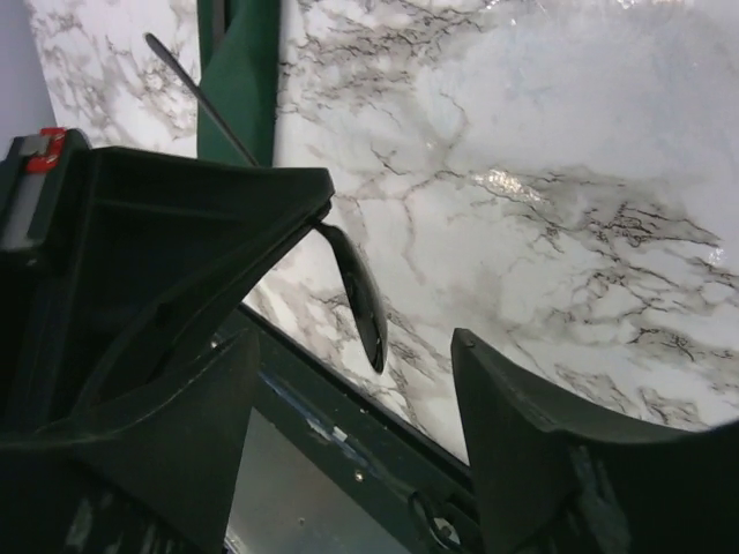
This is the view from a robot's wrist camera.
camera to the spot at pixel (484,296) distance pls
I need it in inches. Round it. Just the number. 10
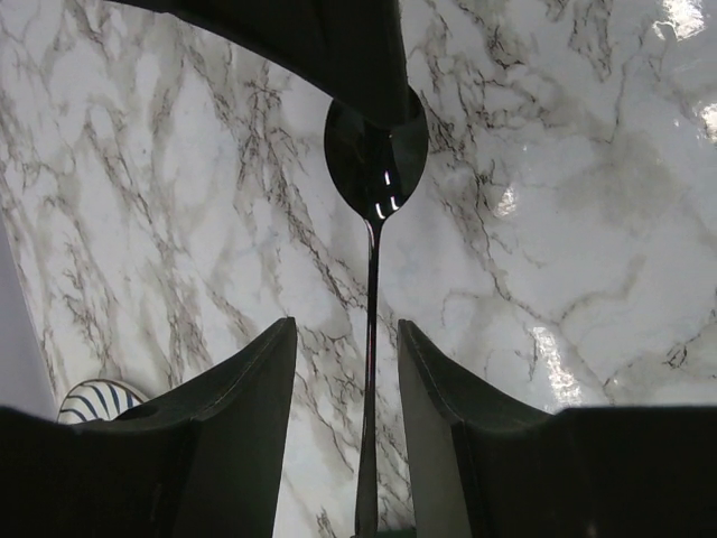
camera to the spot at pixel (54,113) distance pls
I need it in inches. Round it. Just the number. 17
